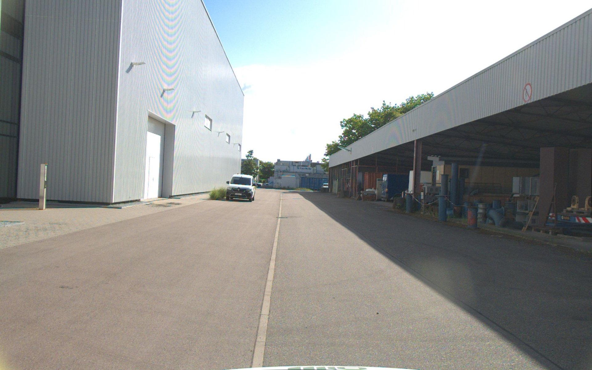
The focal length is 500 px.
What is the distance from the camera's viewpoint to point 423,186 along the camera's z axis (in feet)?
90.9

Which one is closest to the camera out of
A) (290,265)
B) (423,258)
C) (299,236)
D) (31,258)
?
(31,258)

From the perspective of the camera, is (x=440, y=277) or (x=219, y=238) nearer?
(x=440, y=277)

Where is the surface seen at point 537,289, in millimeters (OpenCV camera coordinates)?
(3515, 1521, 7402)

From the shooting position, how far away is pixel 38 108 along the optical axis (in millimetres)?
20104

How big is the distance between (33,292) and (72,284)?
661mm

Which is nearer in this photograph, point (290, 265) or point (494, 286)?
point (494, 286)

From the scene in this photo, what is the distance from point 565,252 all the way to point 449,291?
6.10 m

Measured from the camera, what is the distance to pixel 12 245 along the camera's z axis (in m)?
9.24

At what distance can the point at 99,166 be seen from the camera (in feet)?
66.7

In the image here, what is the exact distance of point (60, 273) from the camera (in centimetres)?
725

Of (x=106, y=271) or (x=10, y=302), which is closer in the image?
(x=10, y=302)

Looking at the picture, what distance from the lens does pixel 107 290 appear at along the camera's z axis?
6339 mm

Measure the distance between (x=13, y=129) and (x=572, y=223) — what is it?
67.3 feet

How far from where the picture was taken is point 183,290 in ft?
22.0

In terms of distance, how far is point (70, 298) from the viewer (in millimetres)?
5861

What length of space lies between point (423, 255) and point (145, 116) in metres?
17.8

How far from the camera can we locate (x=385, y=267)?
9028 mm

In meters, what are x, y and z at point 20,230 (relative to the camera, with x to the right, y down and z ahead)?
(-6.36, 1.06, 11.30)

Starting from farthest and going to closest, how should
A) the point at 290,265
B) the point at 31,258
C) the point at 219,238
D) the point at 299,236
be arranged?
the point at 299,236
the point at 219,238
the point at 290,265
the point at 31,258

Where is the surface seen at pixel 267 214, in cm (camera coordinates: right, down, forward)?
(-162, 150, 2406)

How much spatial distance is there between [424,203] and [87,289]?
21.6 metres

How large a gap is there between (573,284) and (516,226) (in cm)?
980
